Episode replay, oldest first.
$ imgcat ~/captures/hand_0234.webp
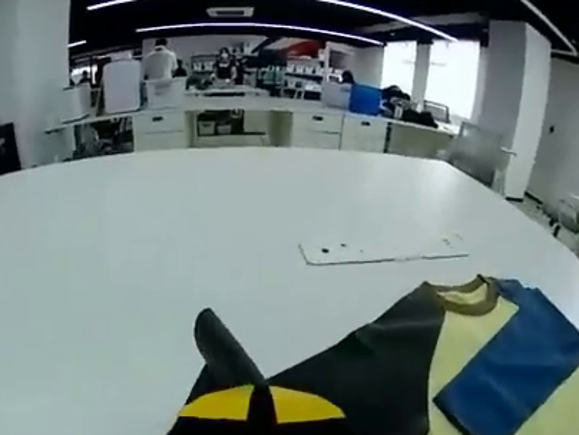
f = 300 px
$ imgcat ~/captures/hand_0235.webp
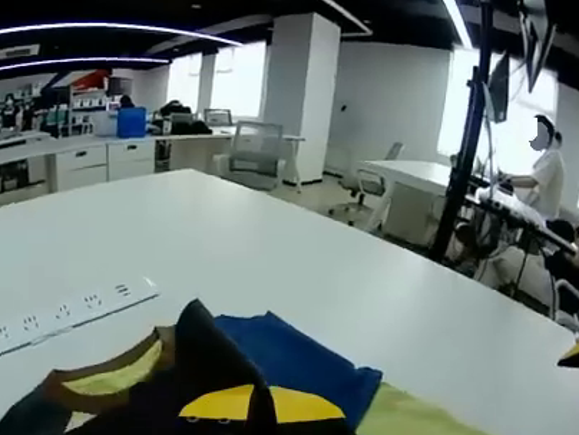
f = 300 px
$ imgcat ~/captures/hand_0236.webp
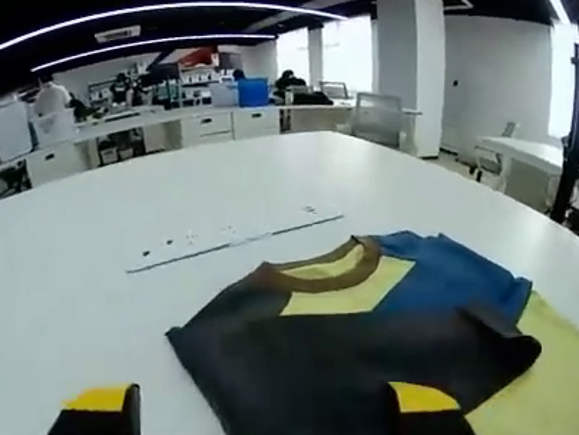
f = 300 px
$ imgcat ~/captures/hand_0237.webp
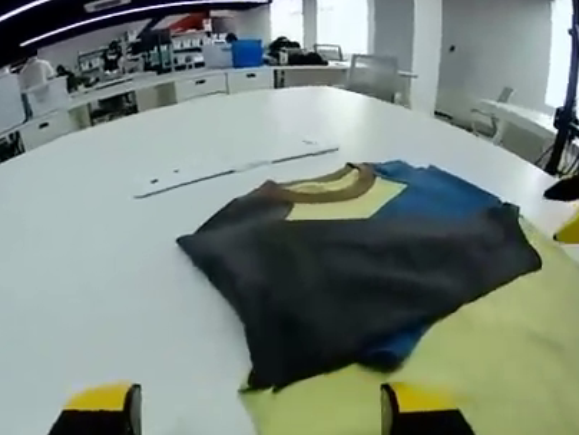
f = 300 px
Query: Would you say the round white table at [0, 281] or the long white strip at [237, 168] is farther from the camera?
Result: the long white strip
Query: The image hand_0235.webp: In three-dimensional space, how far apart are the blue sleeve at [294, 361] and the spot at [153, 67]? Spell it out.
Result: seven hundred nine centimetres
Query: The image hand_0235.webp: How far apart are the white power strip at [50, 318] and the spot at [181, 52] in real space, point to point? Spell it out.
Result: six hundred eighty-three centimetres
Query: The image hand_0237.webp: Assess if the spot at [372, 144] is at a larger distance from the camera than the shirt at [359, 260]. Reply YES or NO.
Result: YES
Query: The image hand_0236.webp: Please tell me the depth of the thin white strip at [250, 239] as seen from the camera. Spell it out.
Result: thirty-six centimetres
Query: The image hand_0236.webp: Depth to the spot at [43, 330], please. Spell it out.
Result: twenty centimetres
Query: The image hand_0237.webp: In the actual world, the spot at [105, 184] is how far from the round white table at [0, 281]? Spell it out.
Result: twenty centimetres
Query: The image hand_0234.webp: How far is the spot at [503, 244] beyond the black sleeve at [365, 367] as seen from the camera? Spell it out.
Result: twenty-five centimetres
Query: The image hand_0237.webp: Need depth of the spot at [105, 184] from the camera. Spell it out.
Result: thirty-six centimetres
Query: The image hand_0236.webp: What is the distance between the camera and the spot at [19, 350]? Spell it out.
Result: eighteen centimetres
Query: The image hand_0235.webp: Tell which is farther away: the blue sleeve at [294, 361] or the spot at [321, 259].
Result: the spot at [321, 259]
